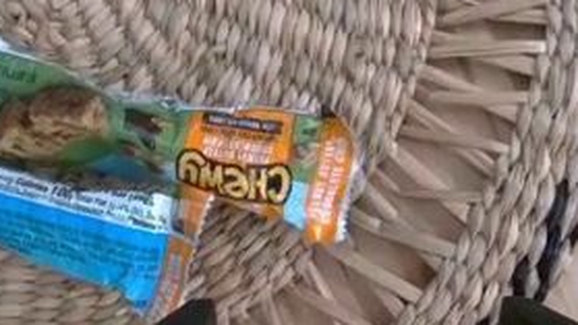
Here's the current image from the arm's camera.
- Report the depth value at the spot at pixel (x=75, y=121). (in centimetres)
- Approximately 20 cm.
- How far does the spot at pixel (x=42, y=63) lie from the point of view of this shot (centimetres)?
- About 21 cm from the camera.
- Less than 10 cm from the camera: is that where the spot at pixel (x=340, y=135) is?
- no
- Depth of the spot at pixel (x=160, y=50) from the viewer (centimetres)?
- 23 cm.
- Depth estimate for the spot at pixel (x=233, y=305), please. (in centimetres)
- Depth: 21 cm.
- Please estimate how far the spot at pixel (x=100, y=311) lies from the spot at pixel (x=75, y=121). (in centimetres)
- It's about 6 cm.
